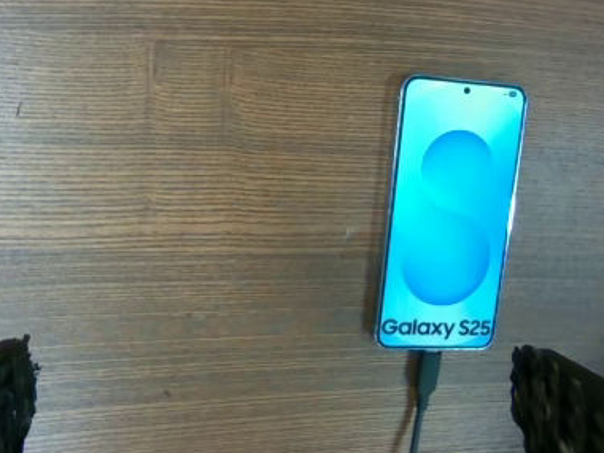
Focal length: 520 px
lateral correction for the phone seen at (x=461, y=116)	3.6 in right.
